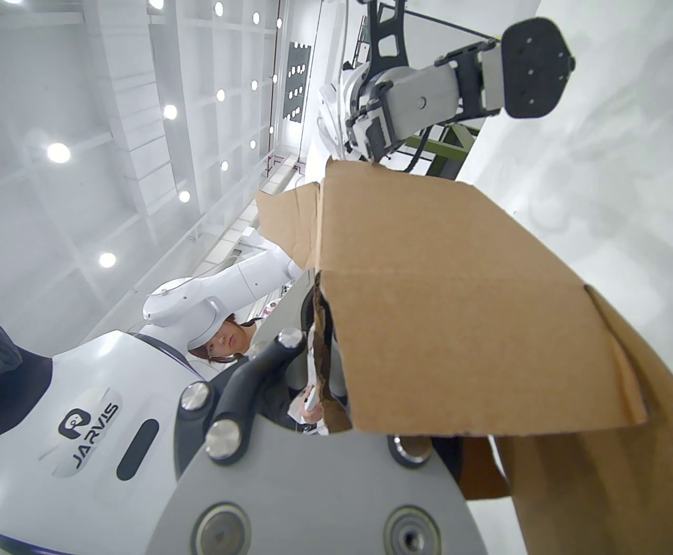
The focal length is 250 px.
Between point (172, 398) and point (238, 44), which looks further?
point (238, 44)

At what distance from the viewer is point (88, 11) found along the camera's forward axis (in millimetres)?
2649

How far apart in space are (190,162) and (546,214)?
560.2 cm

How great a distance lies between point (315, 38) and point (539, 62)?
6.74m

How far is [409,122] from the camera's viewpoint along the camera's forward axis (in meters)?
0.19

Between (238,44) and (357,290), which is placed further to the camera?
(238,44)

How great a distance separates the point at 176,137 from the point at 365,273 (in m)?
5.66

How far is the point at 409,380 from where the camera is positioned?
52 millimetres

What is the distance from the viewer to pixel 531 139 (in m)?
0.29

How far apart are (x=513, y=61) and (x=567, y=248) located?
0.18 m

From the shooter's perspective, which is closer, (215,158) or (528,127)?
(528,127)

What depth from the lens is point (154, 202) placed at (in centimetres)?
442.4

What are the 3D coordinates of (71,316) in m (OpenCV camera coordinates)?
(-4.010, 0.843, 3.649)

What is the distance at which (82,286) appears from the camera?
3.72m

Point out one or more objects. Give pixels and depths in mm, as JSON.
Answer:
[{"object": "carton", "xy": [447, 320], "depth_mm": 60}]

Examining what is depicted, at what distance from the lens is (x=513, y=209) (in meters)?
0.30

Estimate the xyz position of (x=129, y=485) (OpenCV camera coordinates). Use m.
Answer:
(-0.234, 0.263, 0.262)

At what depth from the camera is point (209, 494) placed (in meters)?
0.05
